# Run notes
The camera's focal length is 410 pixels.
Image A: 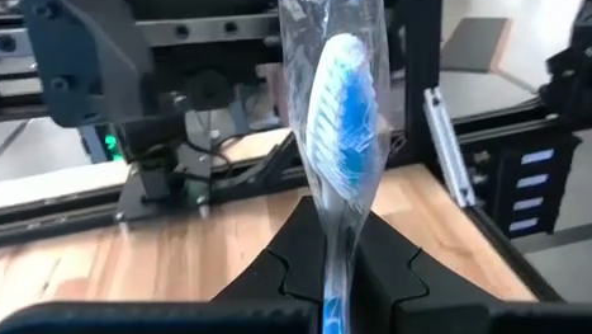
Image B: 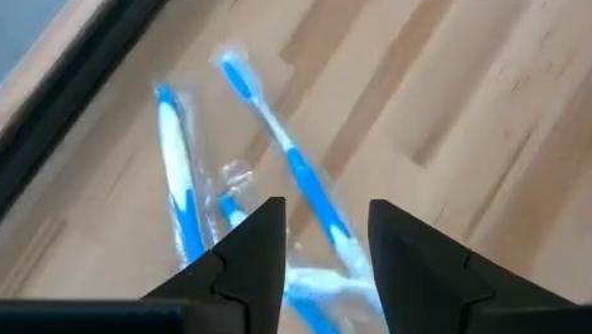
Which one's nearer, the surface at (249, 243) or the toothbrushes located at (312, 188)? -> surface at (249, 243)
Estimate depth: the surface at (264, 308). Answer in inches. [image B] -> 3.0
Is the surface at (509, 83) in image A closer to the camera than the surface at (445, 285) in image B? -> no
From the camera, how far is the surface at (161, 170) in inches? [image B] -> 9.1
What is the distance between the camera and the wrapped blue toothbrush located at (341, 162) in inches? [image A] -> 3.4
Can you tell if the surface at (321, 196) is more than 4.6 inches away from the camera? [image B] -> yes
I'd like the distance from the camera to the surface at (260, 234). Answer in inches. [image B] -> 3.3
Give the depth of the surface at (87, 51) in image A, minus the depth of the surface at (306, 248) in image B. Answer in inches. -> -3.9
